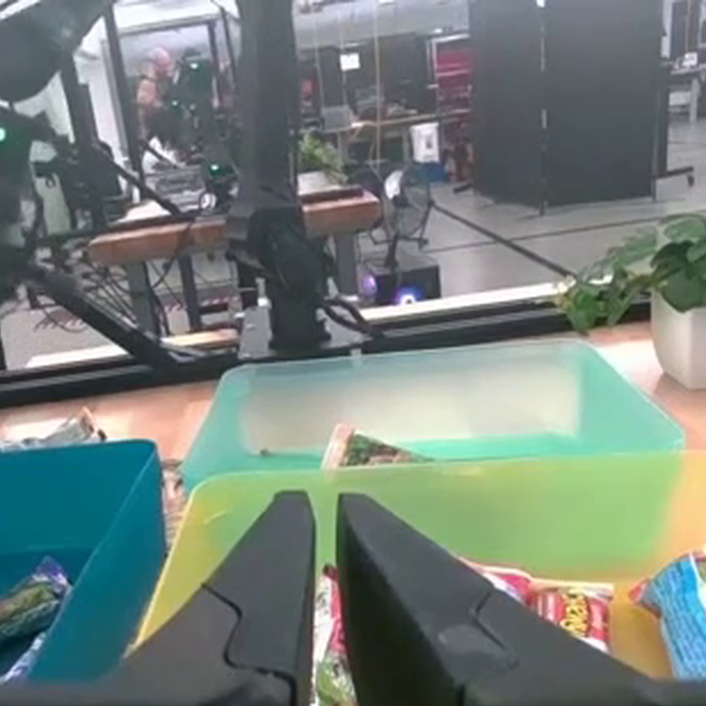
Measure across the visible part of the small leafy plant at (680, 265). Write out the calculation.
Actual size ≈ 6.4 cm
Edge pixels: (668, 221), (693, 306)
Size in the image = √((693 − 668)² + (306 − 221)²) = 89 px
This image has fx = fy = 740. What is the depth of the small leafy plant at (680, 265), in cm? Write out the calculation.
Depth = focal length × actual size ÷ size in the image = 740 × 6.4 ÷ 89 = 53.2 cm
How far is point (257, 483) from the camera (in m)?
0.364
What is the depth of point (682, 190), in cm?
384.6
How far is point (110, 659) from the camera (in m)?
0.331
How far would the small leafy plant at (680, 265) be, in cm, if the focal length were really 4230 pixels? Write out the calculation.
Depth = focal length × actual size ÷ size in the image = 4230 × 6.4 ÷ 89 = 304.2 cm
